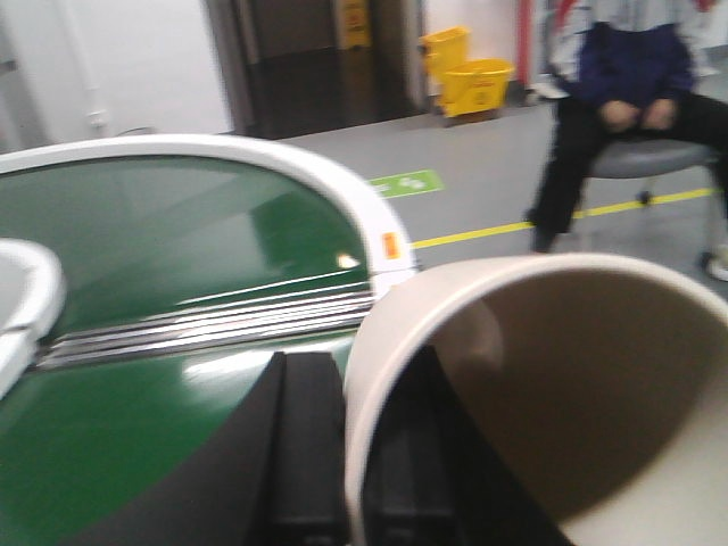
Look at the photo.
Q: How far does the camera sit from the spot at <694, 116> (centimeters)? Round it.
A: 196 cm.
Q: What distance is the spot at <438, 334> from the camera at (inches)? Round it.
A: 7 in.
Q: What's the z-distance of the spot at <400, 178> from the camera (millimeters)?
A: 3046 mm.
